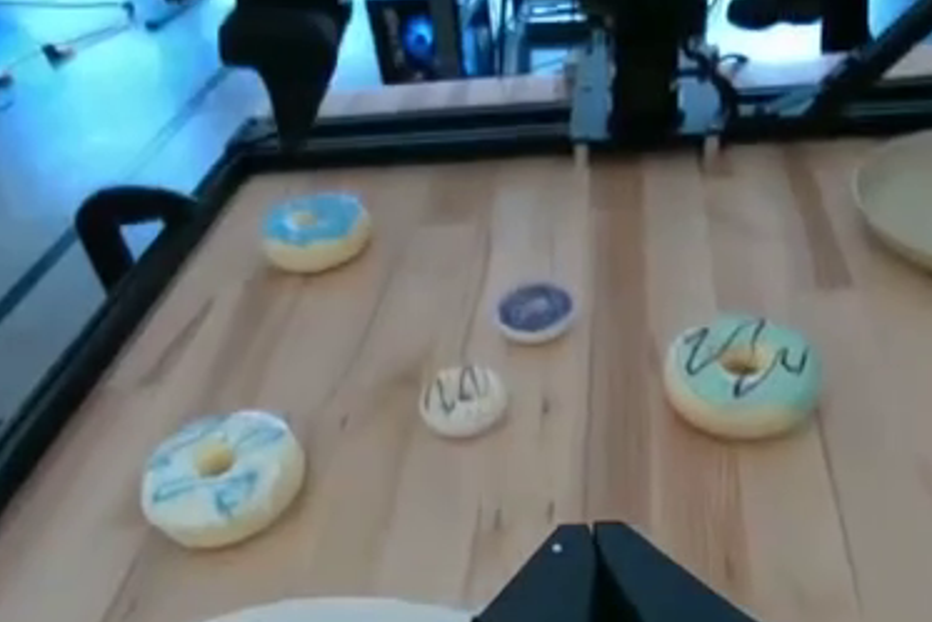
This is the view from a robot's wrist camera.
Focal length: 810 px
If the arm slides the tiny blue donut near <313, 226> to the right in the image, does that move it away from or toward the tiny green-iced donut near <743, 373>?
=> Toward.
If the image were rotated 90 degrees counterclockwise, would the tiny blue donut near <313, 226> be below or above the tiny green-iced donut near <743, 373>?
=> Below.
